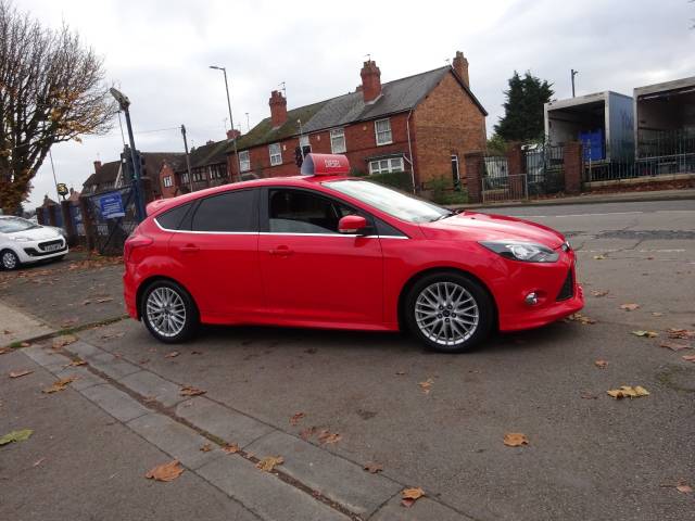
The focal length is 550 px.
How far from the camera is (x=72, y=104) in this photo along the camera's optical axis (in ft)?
70.6

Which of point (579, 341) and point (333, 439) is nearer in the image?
point (333, 439)

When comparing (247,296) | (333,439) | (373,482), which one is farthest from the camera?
(247,296)

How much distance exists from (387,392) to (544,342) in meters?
1.53

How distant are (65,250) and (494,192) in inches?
697

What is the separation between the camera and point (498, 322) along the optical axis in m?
4.45

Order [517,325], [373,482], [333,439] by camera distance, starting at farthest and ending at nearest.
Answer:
[517,325] > [333,439] > [373,482]

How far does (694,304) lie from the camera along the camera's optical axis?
5.36 meters

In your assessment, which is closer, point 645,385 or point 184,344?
point 645,385

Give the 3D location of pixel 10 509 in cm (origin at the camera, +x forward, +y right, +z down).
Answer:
(299, -182, 135)

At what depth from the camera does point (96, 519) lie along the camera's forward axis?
2818 millimetres

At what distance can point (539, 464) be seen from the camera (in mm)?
2879

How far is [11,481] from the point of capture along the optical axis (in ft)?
10.8

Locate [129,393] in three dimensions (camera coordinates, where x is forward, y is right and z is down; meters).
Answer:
(4.57, -1.80, 1.10)

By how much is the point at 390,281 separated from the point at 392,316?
0.31 m

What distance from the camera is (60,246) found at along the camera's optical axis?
15.4 meters

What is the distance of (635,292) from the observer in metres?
6.06

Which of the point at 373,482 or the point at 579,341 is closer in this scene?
the point at 373,482

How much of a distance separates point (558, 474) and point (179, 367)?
3.46m

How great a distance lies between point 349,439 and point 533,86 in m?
49.2

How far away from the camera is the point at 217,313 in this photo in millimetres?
5461

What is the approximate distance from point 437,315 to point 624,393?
4.95ft

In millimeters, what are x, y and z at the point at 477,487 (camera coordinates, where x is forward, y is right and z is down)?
(2730, 641, 1124)
